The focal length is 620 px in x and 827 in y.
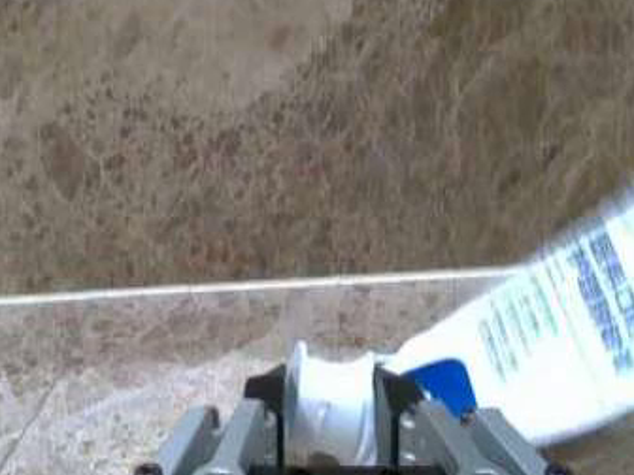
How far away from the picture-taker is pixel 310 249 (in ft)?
1.018

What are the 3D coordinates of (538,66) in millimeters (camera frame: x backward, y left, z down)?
(-283, -102, -59)

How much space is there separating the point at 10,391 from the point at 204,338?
85mm

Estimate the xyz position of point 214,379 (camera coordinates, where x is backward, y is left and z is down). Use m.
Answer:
(-0.266, 0.045, 0.046)

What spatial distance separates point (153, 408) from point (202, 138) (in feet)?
0.319

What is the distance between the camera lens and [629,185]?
0.302 meters

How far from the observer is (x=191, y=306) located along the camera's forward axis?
305mm

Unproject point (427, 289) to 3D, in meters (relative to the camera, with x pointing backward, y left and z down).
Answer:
(-0.307, -0.054, 0.019)

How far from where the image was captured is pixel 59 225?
0.305 m

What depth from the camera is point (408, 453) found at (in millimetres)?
180

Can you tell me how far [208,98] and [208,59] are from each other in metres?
0.014

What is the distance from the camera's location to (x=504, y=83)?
28.5cm

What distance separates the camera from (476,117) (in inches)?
11.44

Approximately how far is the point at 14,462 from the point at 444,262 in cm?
20.5

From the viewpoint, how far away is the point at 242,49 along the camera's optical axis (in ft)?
0.918

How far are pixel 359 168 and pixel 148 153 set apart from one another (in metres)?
0.102

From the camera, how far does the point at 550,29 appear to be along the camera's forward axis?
27.7 centimetres

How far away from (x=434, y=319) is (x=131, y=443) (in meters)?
0.142
